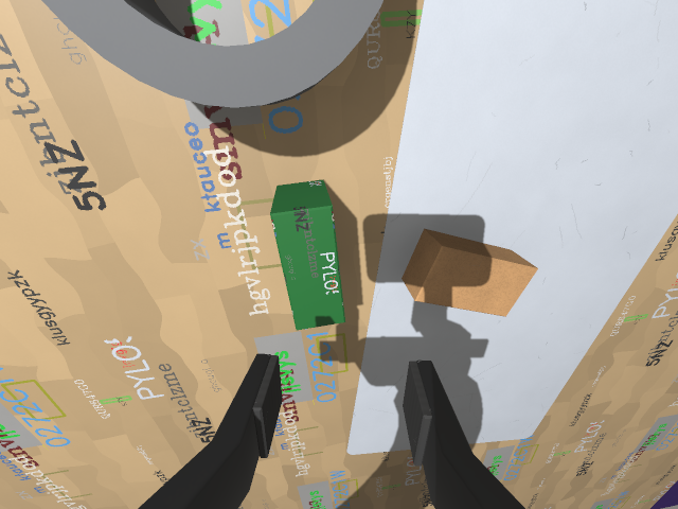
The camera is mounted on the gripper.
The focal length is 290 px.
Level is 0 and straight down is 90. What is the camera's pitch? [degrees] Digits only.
61
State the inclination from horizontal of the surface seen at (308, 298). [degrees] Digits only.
0
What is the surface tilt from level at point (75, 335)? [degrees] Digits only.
0
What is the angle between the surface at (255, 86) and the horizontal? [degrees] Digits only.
0
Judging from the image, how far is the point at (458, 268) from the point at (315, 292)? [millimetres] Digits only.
85
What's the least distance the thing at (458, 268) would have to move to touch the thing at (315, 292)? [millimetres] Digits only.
45
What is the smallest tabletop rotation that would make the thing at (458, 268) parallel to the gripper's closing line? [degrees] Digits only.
16
